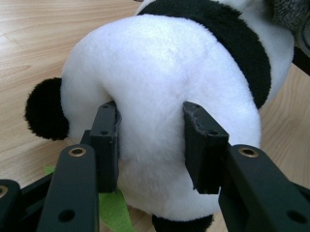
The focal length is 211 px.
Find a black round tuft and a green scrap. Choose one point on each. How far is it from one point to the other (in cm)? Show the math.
Black round tuft: at (46, 116), depth ≈ 13.7 cm
Green scrap: at (113, 214), depth ≈ 12.6 cm
Difference in the image plane ≈ 7.5 cm
Depth difference = 13.7 - 12.6 = 1.1 cm
Total distance = sqrt(difference in the image plane^2 + depth difference^2) = sqrt(7.5^2 + 1.1^2) = 7.6 cm
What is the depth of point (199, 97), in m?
0.12
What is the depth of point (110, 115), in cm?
9.2
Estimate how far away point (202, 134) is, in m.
0.07
